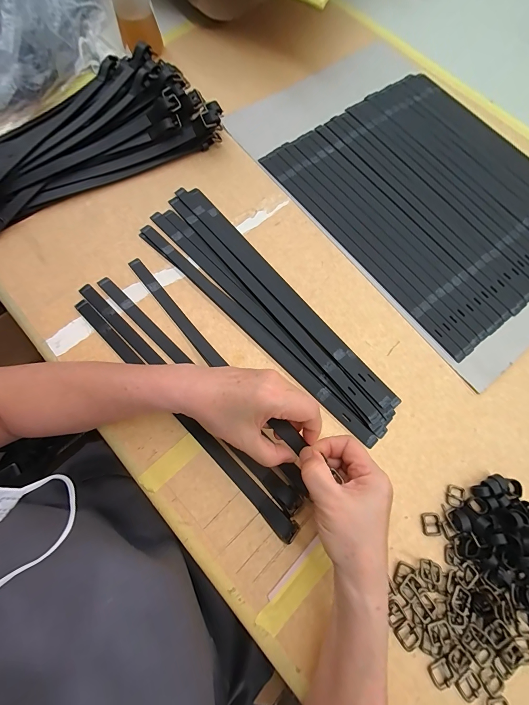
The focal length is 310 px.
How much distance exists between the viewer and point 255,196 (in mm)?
455

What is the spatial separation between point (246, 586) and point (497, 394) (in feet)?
1.200

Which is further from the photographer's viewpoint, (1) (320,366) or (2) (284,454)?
(1) (320,366)

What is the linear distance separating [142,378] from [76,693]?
8.13 inches

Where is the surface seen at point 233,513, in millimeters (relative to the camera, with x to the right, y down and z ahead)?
(-32, 169, 321)

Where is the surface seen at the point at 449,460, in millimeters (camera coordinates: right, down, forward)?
(214, 125, 354)

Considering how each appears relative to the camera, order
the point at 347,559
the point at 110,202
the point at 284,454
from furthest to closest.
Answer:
the point at 110,202 > the point at 284,454 > the point at 347,559

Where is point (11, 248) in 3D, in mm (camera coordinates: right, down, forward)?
(-330, -135, 398)

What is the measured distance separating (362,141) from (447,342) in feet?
1.184

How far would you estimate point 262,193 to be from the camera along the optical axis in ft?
1.497

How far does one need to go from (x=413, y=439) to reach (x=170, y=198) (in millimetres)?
459

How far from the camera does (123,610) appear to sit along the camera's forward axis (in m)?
0.222

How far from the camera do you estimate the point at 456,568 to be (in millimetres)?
316

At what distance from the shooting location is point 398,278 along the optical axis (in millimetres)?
429

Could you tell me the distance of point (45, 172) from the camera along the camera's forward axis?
0.424 m

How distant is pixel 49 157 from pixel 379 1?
89.0 centimetres

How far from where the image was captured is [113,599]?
0.731ft

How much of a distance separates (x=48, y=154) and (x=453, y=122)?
65.8 cm

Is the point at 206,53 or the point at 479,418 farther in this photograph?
the point at 206,53

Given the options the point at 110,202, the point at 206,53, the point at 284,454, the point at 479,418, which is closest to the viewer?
the point at 284,454

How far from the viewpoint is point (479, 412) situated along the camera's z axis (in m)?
0.374

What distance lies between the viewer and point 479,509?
1.102 feet

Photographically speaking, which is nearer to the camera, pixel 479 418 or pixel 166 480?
pixel 166 480
